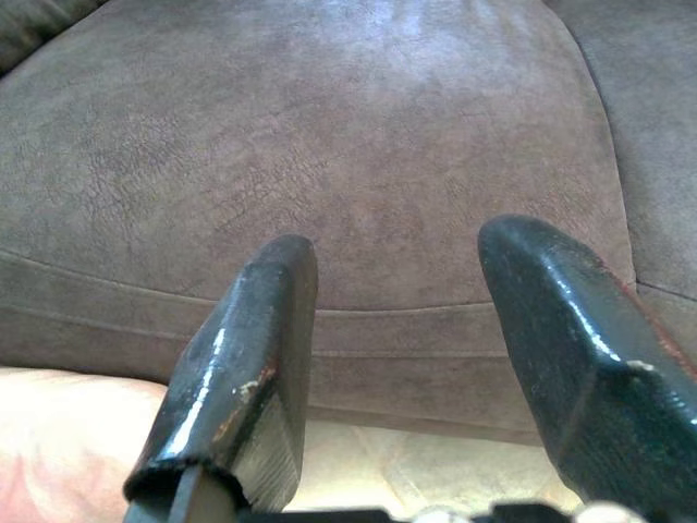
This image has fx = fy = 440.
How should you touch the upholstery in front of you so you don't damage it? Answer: Gently, without scraping or snagging it
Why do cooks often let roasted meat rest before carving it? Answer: Resting helps the meat hold on to more of its juices when it is cut.
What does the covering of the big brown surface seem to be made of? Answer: It seems to be made of a suede-like or leather-like material.
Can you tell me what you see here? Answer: I see my two dark gripper fingers in front of a brown upholstered sofa seat, with a pale floor below and something pinkish at the lower left.
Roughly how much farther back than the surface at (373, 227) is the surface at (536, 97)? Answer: Relative to the camera, the surface at (536, 97) is deeper than the surface at (373, 227) by 5.7 cm.
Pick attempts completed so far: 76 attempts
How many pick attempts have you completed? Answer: 76 attempts
